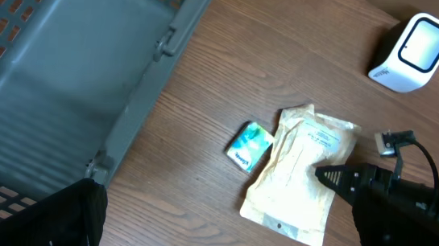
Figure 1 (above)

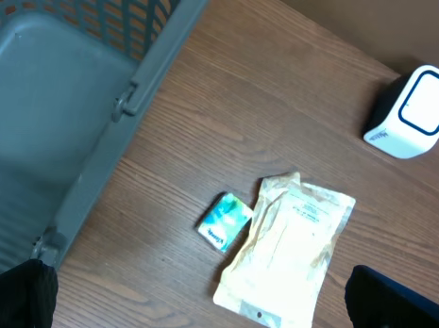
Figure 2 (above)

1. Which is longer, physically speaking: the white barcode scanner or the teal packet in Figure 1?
the white barcode scanner
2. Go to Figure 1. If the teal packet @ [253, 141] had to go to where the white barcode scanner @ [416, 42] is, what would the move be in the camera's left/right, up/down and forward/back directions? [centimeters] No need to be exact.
29 centimeters to the right / 17 centimeters up / 2 centimeters forward
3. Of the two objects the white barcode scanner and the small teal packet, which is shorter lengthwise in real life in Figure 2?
the small teal packet
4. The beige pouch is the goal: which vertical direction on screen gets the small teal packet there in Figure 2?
down
